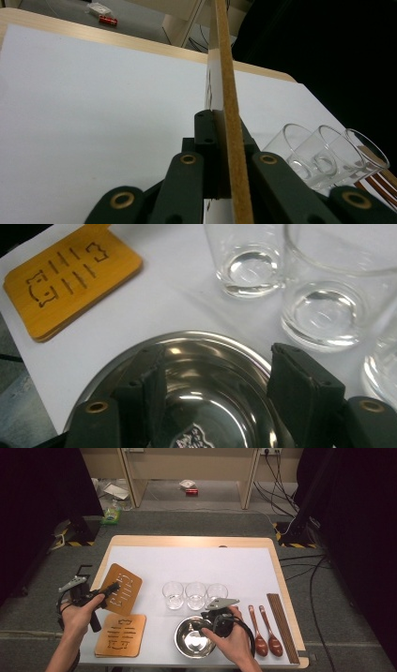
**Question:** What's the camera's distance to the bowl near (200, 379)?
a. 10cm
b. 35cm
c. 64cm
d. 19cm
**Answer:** d

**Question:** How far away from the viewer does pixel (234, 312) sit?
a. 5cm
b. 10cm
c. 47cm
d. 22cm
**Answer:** d

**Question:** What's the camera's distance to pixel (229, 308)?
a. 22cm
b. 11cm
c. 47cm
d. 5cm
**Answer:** a

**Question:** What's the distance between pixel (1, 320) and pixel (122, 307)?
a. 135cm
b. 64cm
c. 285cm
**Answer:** a

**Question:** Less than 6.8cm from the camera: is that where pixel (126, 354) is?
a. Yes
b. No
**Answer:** b

